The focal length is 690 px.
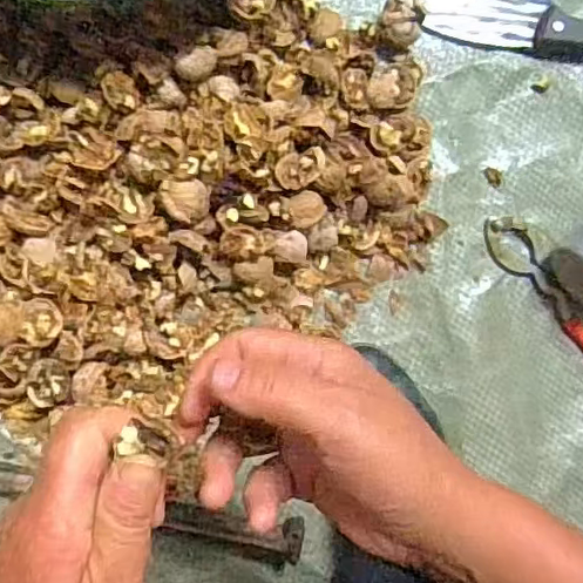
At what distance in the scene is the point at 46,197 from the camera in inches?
18.82

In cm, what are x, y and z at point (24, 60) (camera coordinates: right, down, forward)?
(-18.1, -15.6, 45.8)

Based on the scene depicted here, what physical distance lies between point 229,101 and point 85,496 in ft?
0.993

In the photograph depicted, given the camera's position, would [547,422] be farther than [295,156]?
Yes

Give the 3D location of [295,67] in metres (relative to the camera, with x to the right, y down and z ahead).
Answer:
(0.003, -0.165, 0.493)

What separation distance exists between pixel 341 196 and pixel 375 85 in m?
0.087

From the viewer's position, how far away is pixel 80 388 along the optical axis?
47.4cm

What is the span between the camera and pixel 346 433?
0.249m

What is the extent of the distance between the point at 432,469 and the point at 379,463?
0.081 ft

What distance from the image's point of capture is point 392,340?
1.715ft

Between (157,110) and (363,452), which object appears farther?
(157,110)

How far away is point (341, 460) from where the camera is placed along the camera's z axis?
0.252m

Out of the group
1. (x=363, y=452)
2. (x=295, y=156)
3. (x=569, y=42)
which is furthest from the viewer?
(x=569, y=42)

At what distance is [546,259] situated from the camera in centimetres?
53.0

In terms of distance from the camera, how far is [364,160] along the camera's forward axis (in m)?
0.501

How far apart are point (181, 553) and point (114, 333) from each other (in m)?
0.163

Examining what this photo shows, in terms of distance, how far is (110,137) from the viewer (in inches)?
18.48

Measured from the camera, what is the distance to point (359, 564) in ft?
0.994

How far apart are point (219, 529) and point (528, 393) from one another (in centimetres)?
25.3

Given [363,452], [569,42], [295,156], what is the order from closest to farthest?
1. [363,452]
2. [295,156]
3. [569,42]

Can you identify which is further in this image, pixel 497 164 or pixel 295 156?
pixel 497 164

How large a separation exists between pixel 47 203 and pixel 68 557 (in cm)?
29.3

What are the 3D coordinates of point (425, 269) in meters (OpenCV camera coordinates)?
(0.102, -0.017, 0.522)
